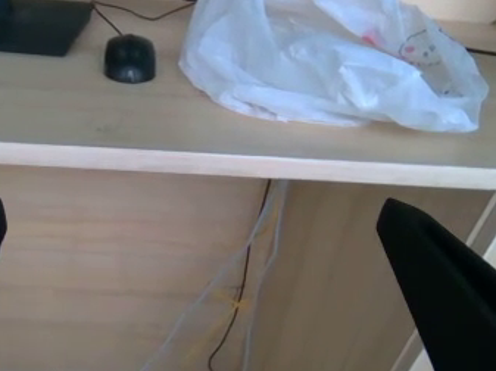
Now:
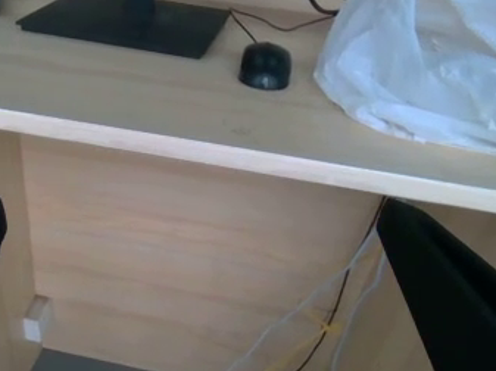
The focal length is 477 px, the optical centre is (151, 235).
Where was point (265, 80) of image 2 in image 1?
[131, 73]
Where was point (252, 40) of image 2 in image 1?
[116, 32]
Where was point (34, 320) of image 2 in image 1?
out of view
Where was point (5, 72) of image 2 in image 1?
out of view
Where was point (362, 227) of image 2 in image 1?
[255, 204]
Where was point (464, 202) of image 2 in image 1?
[325, 175]
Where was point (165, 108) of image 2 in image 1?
[26, 113]
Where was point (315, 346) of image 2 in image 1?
[230, 323]
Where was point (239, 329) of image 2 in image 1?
[155, 319]
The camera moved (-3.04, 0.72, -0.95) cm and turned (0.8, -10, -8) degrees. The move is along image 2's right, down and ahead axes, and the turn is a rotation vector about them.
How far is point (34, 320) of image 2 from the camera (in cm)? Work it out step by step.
Same point in image 1: out of view, so can't triangulate
Estimated depth ≈ 117.1 cm
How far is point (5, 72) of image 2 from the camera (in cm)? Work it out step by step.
Same point in image 1: out of view, so can't triangulate
Estimated depth ≈ 45.3 cm
